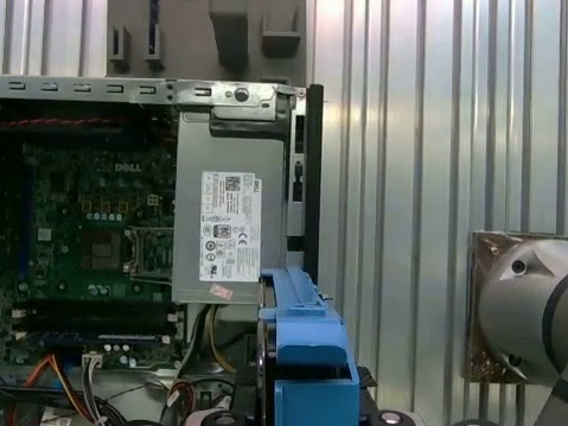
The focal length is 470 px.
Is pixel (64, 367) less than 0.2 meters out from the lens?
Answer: no
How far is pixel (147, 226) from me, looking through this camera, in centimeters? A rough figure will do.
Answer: Around 47 centimeters.
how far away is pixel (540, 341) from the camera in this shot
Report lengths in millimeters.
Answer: 420 millimeters from the camera.
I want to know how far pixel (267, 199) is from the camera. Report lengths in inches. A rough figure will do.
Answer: Depth: 13 inches.
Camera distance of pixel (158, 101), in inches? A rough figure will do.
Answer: Roughly 13 inches.
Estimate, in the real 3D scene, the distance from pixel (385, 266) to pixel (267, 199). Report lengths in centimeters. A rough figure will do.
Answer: They're about 22 centimeters apart.
